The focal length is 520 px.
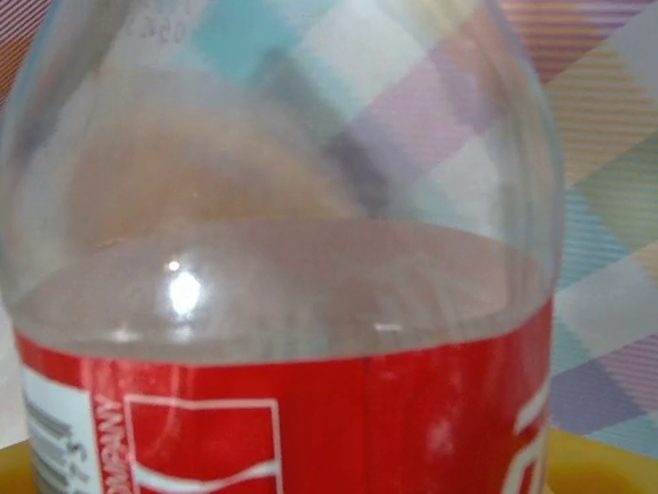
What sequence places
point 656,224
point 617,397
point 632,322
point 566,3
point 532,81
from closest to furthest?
point 566,3 < point 532,81 < point 656,224 < point 632,322 < point 617,397

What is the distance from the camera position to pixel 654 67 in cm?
41.7

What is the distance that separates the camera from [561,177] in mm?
472

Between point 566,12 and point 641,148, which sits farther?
point 641,148

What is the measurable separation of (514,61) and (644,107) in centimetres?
10.9

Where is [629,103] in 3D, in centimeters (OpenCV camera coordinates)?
(24.3, -11.7, 43.3)

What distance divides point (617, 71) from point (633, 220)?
134mm

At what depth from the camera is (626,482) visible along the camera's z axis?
6.9cm

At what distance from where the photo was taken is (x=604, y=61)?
16.67 inches

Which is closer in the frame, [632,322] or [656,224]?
[656,224]

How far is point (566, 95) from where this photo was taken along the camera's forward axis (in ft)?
1.45

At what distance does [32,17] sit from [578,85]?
0.48 meters

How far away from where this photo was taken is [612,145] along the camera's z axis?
17.78 inches

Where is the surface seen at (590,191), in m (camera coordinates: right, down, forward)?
(0.232, -0.050, 0.475)

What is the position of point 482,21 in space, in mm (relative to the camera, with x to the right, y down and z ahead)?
(124, -182, 424)

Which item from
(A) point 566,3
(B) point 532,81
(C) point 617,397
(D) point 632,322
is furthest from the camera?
(C) point 617,397

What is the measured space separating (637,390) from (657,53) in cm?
34.0

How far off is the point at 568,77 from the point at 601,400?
34.8 centimetres

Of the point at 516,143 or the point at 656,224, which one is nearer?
the point at 516,143

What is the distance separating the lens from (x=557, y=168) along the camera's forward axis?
1.536 ft

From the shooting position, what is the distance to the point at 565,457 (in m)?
0.07

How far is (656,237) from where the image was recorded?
48.0 centimetres

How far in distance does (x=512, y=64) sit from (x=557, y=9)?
0.05 m
